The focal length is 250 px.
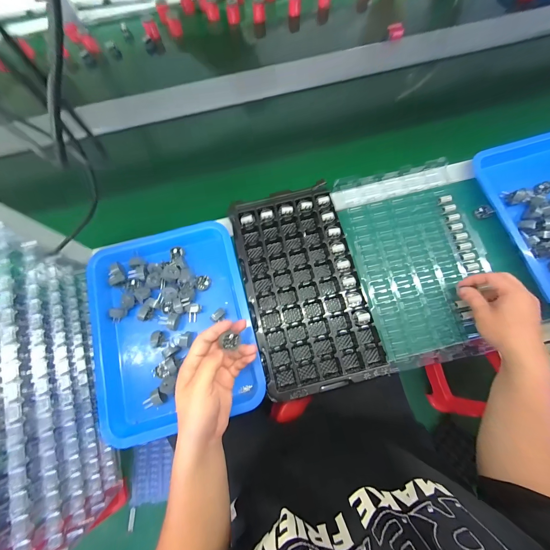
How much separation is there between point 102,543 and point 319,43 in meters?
2.428

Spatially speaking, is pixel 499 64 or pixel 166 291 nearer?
pixel 166 291

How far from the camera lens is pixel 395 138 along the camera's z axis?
163.2 cm

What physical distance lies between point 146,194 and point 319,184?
461mm

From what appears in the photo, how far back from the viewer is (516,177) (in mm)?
678

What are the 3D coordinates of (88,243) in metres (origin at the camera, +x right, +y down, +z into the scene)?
(-0.406, -0.069, 0.551)

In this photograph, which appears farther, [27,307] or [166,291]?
[166,291]

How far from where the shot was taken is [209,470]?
12.12 inches

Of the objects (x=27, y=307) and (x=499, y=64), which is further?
(x=499, y=64)

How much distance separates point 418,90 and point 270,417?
1.719 meters

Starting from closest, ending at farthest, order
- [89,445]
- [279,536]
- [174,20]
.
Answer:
1. [279,536]
2. [89,445]
3. [174,20]

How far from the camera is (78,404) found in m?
0.361

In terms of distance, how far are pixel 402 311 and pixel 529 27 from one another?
4.140ft

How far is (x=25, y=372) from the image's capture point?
0.968ft

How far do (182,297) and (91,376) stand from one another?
0.605ft

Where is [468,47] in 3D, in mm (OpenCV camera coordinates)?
(829, -972, 1080)

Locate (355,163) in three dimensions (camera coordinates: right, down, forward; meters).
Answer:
(0.596, -0.831, 1.873)

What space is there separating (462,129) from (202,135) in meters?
1.379

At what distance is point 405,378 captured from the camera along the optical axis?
3.591 ft

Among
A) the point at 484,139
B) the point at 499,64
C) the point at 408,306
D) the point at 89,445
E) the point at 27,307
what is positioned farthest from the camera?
the point at 484,139

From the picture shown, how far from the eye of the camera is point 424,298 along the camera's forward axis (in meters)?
0.446

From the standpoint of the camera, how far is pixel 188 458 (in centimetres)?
29.9

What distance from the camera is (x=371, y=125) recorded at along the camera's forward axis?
63.90 inches
